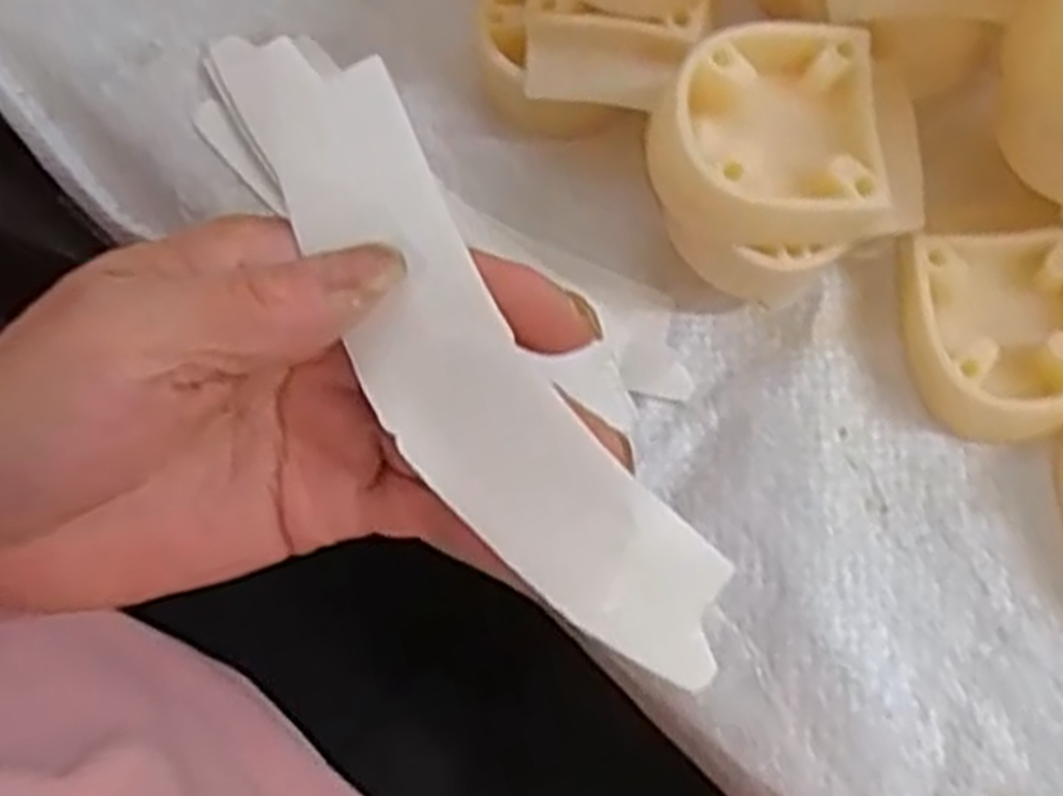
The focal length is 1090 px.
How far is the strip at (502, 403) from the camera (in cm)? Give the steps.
Endpoints: (238, 40), (692, 691)
Actual span: about 15.8 cm
Span in the image = sqrt((692 - 238)^2 + (691 - 40)^2) = 794 px
Distance from the camera = focal length * actual span / span in the image = 1090 * 15.8 / 794 = 21.7 cm
